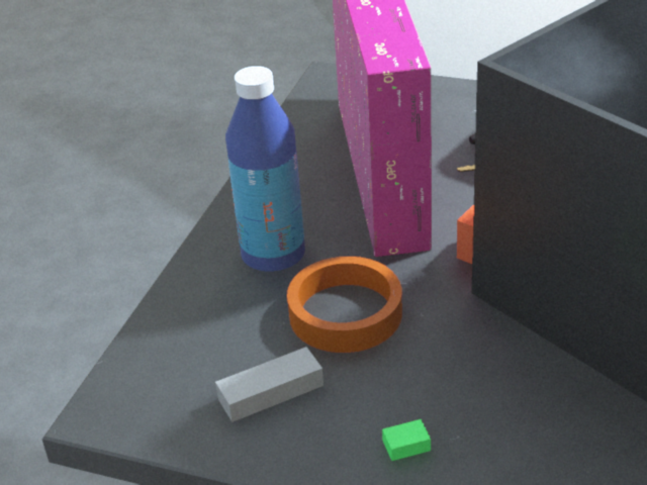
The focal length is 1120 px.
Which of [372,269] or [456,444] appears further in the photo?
[372,269]

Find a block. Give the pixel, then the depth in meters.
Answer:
(406, 440), 0.803 meters

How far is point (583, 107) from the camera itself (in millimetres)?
754

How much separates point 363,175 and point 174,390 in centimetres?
27.0

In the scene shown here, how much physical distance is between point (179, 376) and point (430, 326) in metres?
0.206

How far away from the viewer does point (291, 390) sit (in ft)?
2.813

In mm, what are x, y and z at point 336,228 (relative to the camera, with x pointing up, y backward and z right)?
(13, -1031, 12)

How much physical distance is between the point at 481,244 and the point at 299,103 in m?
0.376

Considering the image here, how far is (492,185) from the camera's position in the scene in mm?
862

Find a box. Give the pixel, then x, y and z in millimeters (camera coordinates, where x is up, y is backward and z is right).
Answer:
(386, 119), at (99, -909, 51)

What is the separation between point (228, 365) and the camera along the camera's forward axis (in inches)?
35.27

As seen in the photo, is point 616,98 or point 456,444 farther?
point 616,98

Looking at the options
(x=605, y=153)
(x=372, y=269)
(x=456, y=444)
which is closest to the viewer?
(x=605, y=153)

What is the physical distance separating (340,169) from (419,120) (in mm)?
206

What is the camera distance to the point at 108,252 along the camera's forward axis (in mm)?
2286

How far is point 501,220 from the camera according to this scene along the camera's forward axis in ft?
2.864

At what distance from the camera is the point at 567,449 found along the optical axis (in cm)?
80.5

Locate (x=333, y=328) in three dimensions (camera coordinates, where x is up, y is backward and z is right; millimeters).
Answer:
(-68, -886, 8)

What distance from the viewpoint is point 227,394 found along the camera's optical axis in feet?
2.767
